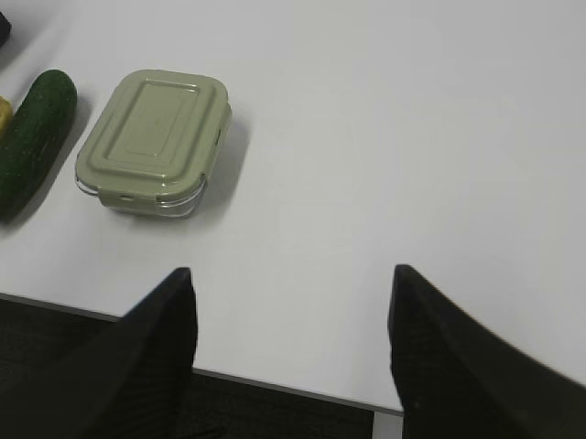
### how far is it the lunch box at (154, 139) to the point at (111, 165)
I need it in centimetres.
4.0 cm.

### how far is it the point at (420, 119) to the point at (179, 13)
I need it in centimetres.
32.4 cm.

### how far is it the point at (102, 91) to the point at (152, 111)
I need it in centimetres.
12.8 cm.

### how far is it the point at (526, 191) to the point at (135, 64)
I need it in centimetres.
42.4 cm.

